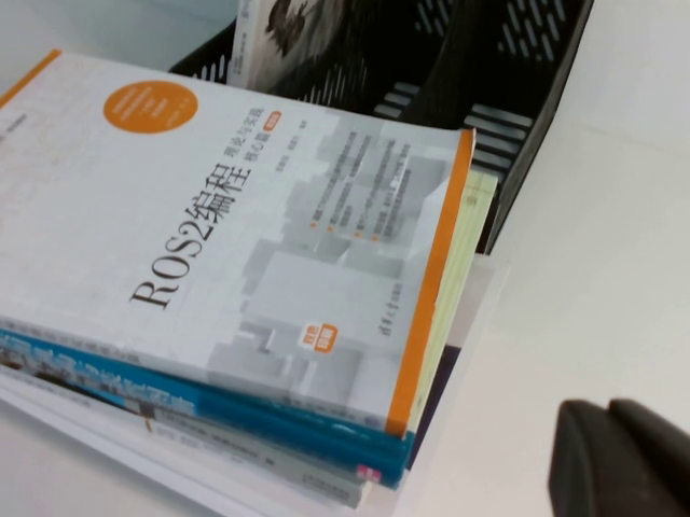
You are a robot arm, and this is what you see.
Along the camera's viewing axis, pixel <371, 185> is 341 millimetres out.
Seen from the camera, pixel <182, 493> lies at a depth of 329 millimetres.
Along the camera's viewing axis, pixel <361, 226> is 319 millimetres out.
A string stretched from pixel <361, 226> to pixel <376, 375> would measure 86 millimetres.
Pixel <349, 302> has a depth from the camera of 287 millimetres.
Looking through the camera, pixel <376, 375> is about 262 millimetres away.
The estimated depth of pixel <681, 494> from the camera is 86 millimetres.
